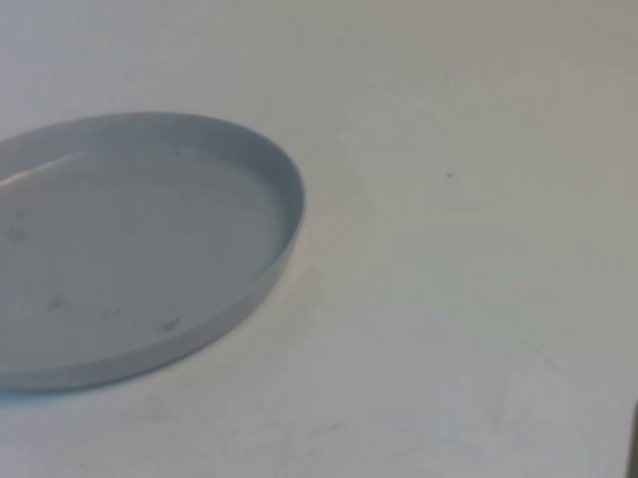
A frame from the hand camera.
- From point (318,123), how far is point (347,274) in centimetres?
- 14 cm
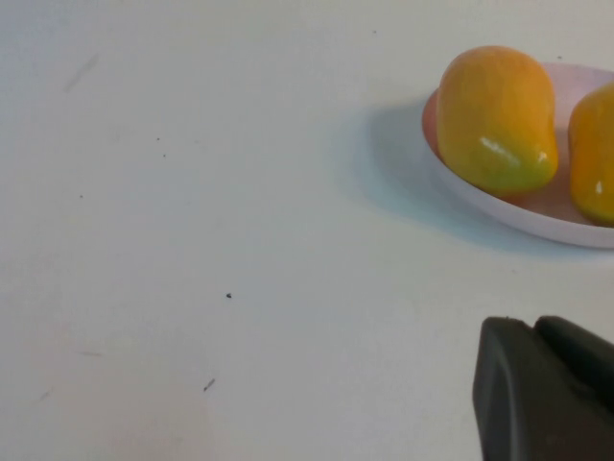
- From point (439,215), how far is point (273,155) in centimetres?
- 11 cm
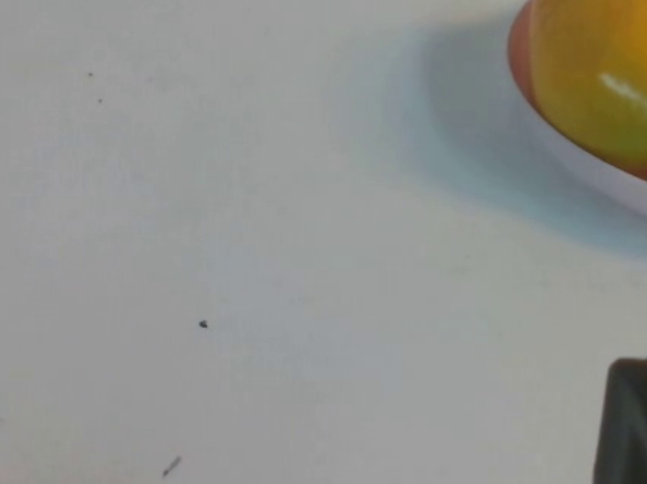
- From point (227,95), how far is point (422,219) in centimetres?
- 11 cm
